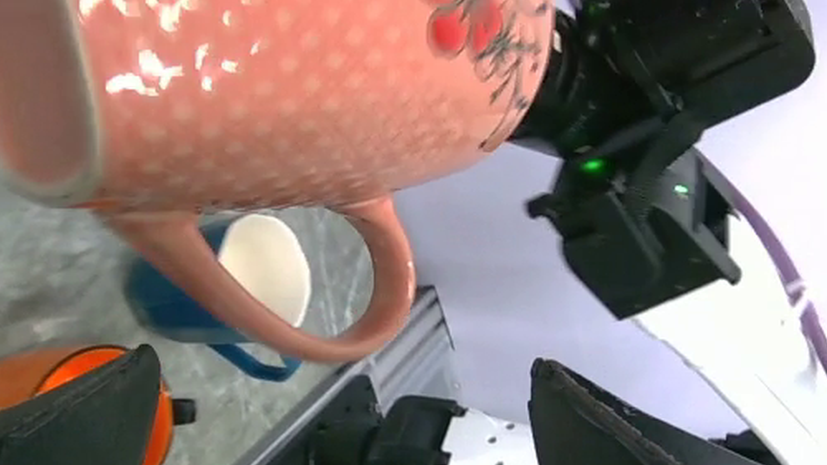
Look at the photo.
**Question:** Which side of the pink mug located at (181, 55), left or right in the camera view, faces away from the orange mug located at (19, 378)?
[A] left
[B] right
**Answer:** B

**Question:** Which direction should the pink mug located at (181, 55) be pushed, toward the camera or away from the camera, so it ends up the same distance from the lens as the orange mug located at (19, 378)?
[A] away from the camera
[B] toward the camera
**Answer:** A

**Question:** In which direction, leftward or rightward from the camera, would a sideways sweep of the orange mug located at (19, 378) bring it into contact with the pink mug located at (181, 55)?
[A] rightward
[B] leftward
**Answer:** A

